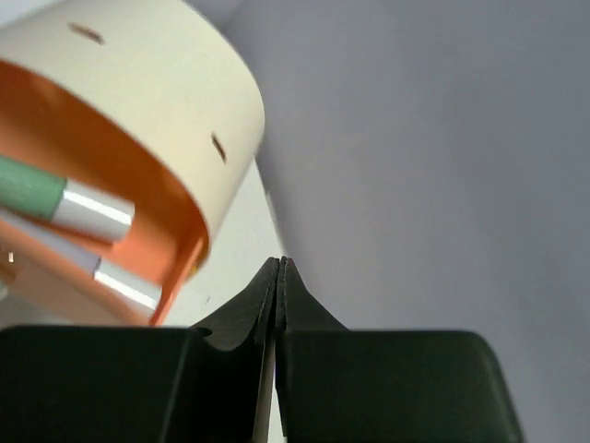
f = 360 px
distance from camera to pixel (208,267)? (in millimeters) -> 524mm
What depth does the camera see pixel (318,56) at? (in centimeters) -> 58.7cm
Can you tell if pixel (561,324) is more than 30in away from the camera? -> no
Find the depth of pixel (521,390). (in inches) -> 16.6in
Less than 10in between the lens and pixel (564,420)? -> no
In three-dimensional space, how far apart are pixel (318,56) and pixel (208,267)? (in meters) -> 0.379m
